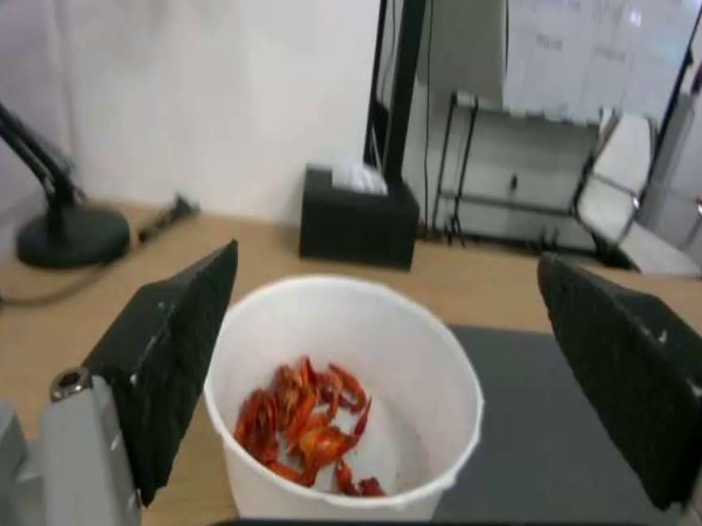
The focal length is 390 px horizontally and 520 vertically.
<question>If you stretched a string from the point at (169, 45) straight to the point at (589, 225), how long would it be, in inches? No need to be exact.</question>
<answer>93in</answer>
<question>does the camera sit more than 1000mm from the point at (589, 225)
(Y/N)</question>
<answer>Y</answer>
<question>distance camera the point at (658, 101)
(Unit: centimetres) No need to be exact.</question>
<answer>290cm</answer>
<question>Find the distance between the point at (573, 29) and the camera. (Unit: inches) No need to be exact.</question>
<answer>105in</answer>
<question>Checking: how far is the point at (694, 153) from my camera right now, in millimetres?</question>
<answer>2907mm</answer>
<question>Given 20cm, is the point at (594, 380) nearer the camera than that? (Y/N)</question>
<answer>Y</answer>
